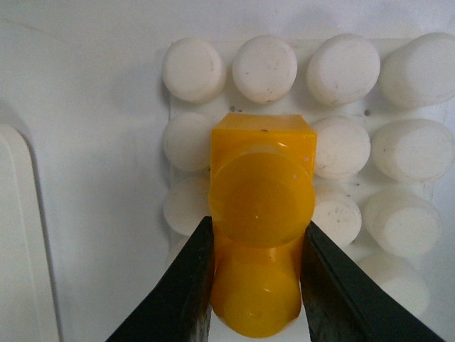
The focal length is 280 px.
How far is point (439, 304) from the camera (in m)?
0.151
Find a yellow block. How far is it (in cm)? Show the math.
Position in the image: (261, 214)
Edges: (213, 225), (307, 226)
Size in the image = √((307 - 213)² + (226 - 225)²) = 94 px
Real size ≈ 2.7 cm
Distance = focal length · real size / size in the image = 280 · 2.7 / 94 = 8.0 cm
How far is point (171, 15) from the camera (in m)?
0.147
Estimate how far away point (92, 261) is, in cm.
19.0
